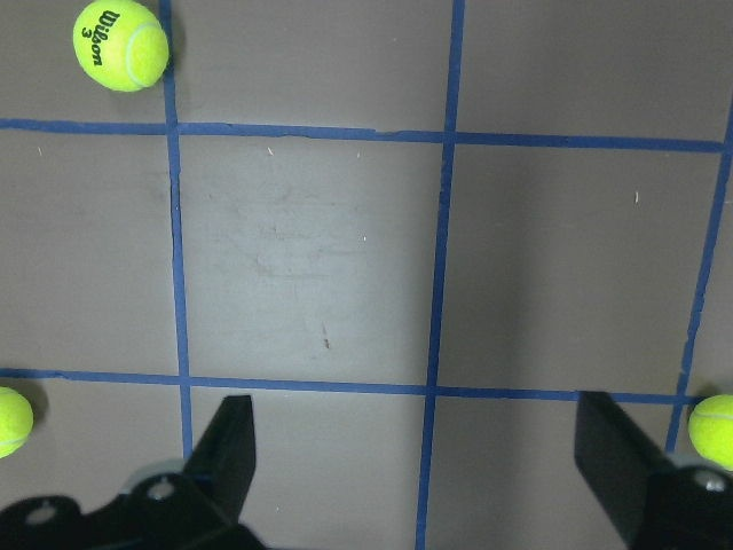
Operator: How far off is pixel x=419, y=187 from whoever took this picture?
Options: 371.2 centimeters | 94.6 centimeters | 187.4 centimeters | 47.7 centimeters
Robot: 47.7 centimeters
Operator: So how far away from us is pixel x=148, y=100 in this picture?
Options: 70.1 centimeters | 30.6 centimeters | 46.3 centimeters | 20.2 centimeters
Robot: 46.3 centimeters
Operator: Is pixel x=235, y=478 more in the foreground than pixel x=134, y=466?
Options: Yes | No
Robot: Yes
